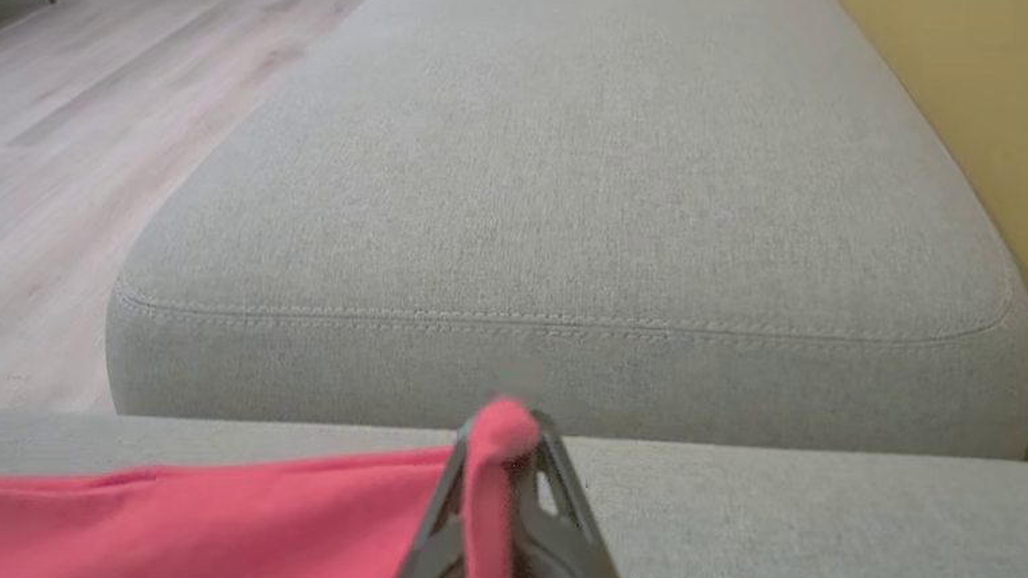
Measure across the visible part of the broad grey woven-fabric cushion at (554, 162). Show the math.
Real span ≈ 49.4 cm
Edge pixels: (221, 145), (965, 183)
Span in pixels = √((965 - 221)² + (183 - 145)²) = 745 px
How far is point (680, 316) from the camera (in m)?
0.333
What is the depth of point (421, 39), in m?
0.577
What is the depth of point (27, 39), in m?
2.032
